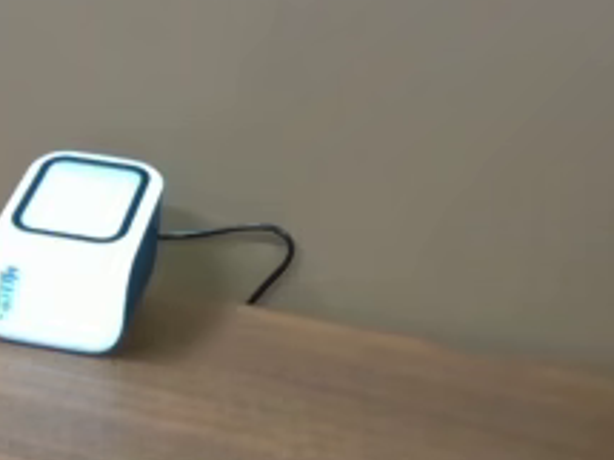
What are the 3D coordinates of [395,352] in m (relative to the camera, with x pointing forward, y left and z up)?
(0.607, -0.058, -0.081)

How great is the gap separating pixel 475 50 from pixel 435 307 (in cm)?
17.3

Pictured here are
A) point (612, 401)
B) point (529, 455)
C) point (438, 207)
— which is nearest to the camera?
point (529, 455)

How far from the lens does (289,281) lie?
0.657 metres

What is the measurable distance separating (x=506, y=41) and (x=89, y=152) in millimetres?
288

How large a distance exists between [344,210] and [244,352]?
0.409 feet

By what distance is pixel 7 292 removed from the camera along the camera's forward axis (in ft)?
1.763

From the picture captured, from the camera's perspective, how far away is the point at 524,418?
54.6 cm

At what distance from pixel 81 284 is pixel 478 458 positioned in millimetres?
245

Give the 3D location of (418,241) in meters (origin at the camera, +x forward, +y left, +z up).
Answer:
(0.632, -0.075, -0.009)

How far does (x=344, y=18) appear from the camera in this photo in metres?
0.596

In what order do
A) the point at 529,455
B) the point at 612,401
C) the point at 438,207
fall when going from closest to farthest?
the point at 529,455 → the point at 612,401 → the point at 438,207

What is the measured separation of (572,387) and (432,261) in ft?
0.405

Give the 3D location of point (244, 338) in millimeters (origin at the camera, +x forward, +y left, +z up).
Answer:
(594, 41, -70)

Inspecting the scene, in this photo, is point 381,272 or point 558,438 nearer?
point 558,438

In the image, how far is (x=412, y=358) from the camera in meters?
0.601

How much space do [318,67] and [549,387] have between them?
253 mm

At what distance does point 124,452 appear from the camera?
0.454m

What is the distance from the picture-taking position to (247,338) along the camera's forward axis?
595 mm

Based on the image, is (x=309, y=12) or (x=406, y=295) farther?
(x=406, y=295)

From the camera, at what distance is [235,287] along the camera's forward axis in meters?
0.665

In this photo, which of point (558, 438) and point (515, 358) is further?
point (515, 358)

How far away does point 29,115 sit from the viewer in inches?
25.62
